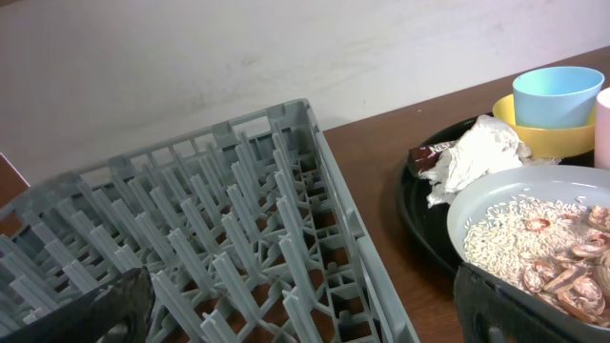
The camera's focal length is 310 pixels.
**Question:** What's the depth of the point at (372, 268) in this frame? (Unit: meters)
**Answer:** That's 0.176 m.

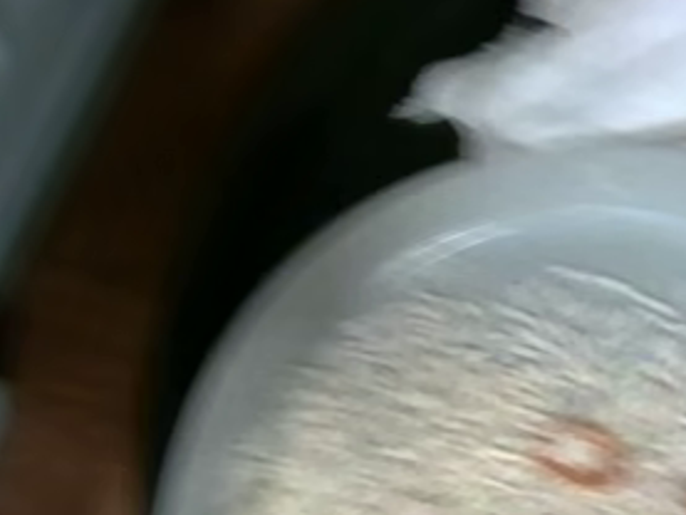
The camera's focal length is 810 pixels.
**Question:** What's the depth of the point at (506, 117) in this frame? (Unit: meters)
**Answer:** That's 0.197 m.

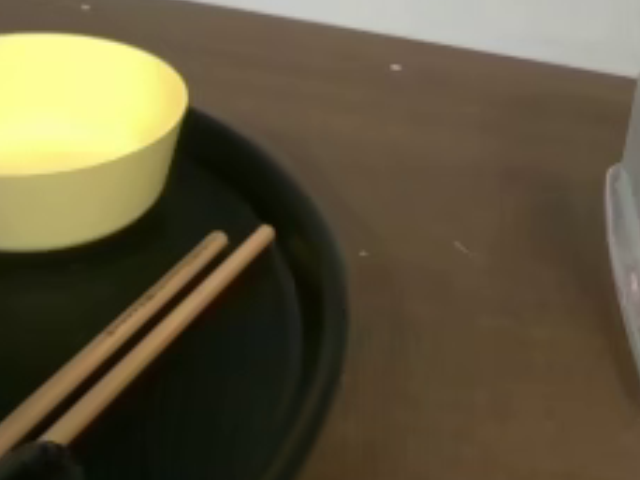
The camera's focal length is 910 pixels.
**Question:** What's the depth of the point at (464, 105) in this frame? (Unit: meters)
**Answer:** That's 0.538 m.

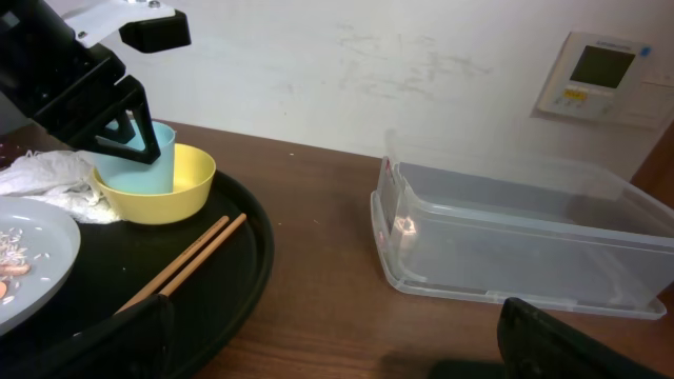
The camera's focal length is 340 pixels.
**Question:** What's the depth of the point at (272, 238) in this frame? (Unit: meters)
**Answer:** That's 0.341 m.

